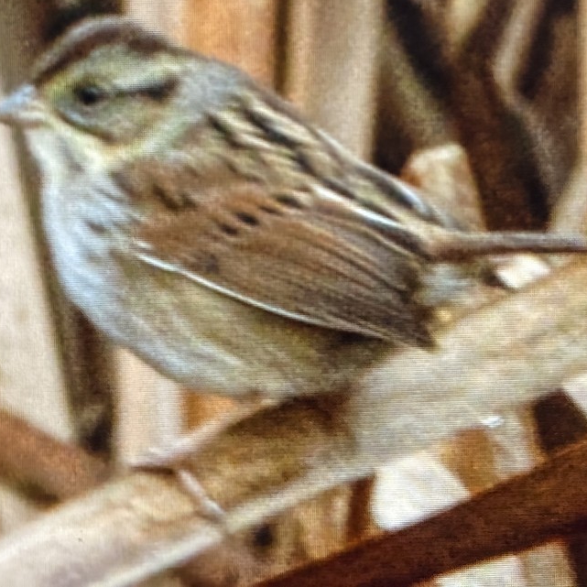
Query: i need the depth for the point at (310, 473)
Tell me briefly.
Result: 37.1cm, roughly.
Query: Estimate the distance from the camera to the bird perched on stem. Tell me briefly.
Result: Roughly 37.9cm from the viewpoint.
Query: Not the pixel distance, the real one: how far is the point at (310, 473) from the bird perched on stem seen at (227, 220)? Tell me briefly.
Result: About 5.5cm.
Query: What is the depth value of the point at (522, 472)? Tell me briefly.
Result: That's 36.4cm.
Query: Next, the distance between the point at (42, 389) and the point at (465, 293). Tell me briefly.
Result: Straight line: 9.0cm.
